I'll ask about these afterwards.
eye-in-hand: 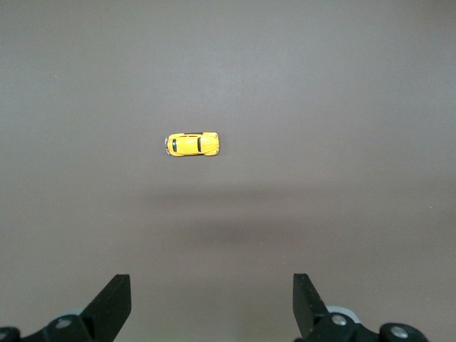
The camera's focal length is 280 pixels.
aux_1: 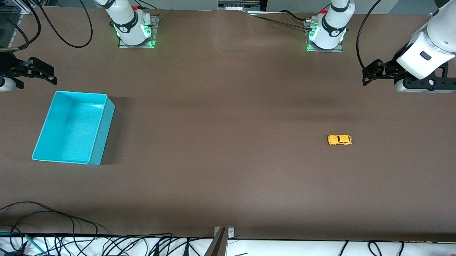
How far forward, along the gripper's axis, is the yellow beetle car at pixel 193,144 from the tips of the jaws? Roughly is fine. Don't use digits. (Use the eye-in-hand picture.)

three hundred ninety-six millimetres

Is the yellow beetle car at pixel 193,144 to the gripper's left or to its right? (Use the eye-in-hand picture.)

left

